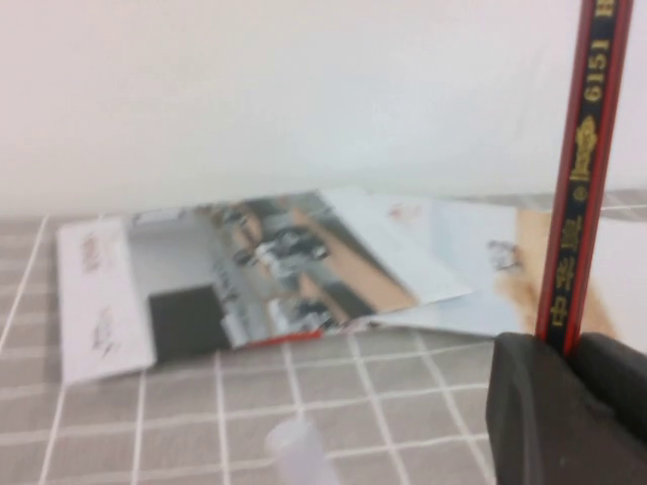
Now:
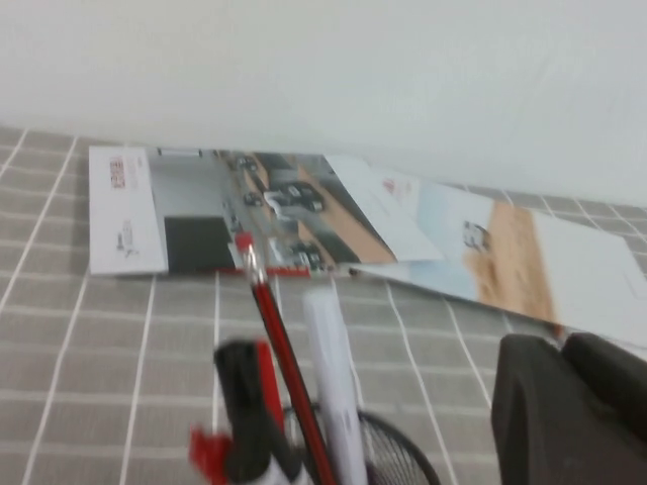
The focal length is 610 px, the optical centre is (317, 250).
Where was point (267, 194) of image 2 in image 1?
[261, 247]
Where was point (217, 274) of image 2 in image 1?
[217, 353]
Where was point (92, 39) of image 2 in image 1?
[44, 109]
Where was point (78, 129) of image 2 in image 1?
[46, 208]
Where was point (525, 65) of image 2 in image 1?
[525, 56]
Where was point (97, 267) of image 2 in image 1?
[72, 373]
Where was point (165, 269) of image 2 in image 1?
[152, 361]
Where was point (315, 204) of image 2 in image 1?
[317, 250]
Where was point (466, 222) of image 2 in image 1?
[491, 241]
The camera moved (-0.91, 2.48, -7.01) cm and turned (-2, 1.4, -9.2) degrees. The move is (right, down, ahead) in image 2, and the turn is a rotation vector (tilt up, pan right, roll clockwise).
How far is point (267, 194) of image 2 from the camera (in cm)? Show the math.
Match in image 1: (261, 247)
Lens distortion: small
With the camera's turn undone = (261, 247) rotated by (2, -1.4, 9.2) degrees = (249, 216)
Parallax in y = 216 - 194 = 22 px
Pixels from centre = 216 - 250 = -34 px
Depth = (focal length * move down - pixels from centre * move ahead) / parallax = (610 * 2.48 - (-34) * (-7.01)) / 22 = (1512.8 - 238.34) / 22 = 1274.46 / 22 = 57.9 cm
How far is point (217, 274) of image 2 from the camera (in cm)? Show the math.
Match in image 1: (217, 353)
Lens distortion: small
With the camera's turn undone = (217, 353) rotated by (2, -1.4, 9.2) degrees = (189, 313)
Parallax in y = 313 - 274 = 39 px
Pixels from centre = 313 - 250 = 63 px
Depth = (focal length * move down - pixels from centre * move ahead) / parallax = (610 * 2.48 - 63 * (-7.01)) / 39 = (1512.8 - (-441.63)) / 39 = 1954.43 / 39 = 50.1 cm
